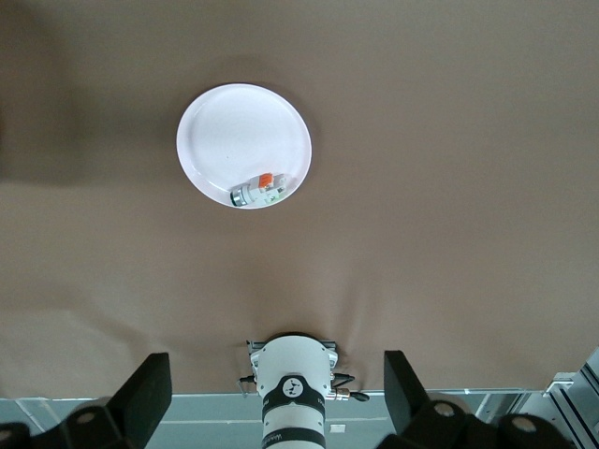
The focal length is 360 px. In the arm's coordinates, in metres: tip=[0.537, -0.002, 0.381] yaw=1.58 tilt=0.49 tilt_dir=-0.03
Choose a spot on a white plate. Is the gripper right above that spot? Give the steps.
White plate: pixel (240, 131)
Where the gripper would land: (295, 105)
Gap right in the picture ~ -0.076 m
Gap up in the picture ~ -0.033 m
Picture right, in the arm's axes = (cos(yaw), sin(yaw)) = (cos(1.58), sin(1.58)) = (-0.009, 1.000)
Picture up, in the arm's axes = (-sin(yaw), cos(yaw)) = (-1.000, -0.009)
Move = gap right * picture right + gap up * picture up = -0.076 * (-0.009, 1.000) + (-0.033) * (-1.000, -0.009) = (0.034, -0.076) m
Target = tip + move = (0.537, -0.002) + (0.034, -0.076) = (0.571, -0.078) m
Distance to move = sqrt(0.034**2 + (-0.076)**2) = 0.083 m
Lined up (within 0.02 m)? 0.083 >= 0.02, so no
